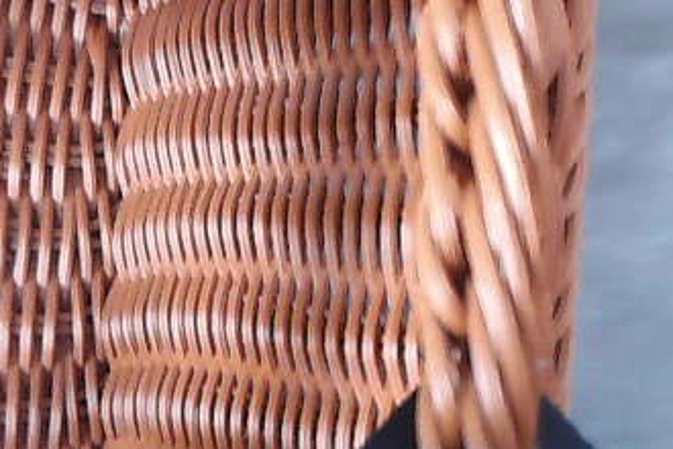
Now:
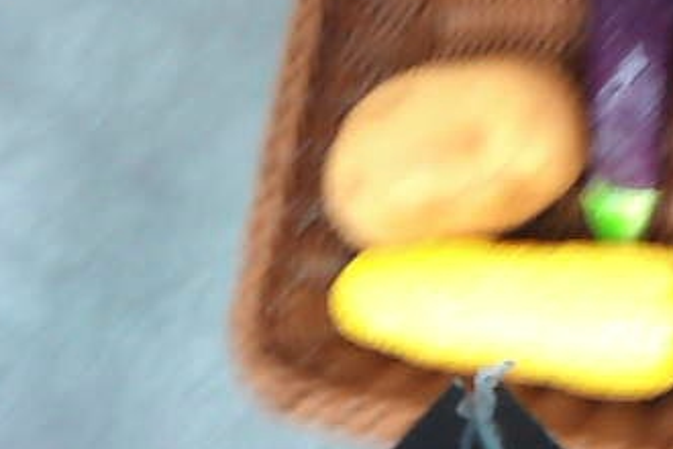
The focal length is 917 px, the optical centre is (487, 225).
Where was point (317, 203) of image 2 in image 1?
out of view
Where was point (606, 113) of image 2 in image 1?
out of view
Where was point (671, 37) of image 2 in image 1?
out of view
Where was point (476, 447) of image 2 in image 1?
on the gripper
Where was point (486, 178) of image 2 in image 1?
out of view
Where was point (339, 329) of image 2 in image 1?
out of view
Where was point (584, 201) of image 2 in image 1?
out of view
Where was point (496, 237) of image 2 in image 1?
out of view
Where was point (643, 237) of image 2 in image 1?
out of view
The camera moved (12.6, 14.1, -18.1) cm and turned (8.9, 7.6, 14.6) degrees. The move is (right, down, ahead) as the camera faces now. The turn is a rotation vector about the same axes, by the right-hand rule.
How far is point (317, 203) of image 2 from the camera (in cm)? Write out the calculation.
In image 1: out of view, so can't triangulate
Depth ≈ 34.0 cm
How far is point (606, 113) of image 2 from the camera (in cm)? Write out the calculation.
In image 1: out of view, so can't triangulate
Depth ≈ 31.0 cm
